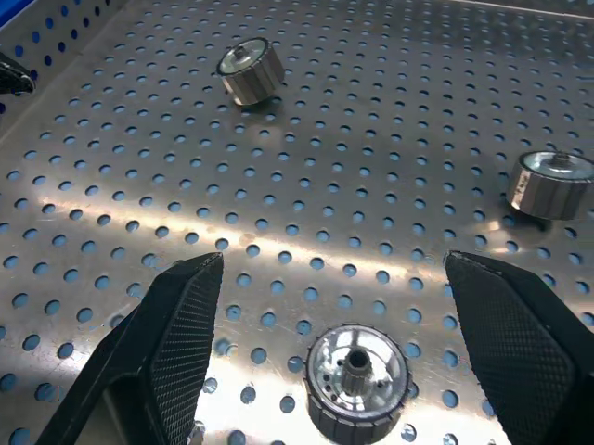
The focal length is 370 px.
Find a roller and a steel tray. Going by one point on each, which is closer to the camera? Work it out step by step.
Roller: pixel (357, 378), depth ≈ 12.5 cm
Steel tray: pixel (390, 139), depth ≈ 22.8 cm
Compare the depths: 12.5 < 22.8
Closer: roller
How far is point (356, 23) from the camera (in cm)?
30.2
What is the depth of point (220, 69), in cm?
23.0
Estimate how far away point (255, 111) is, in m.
0.240
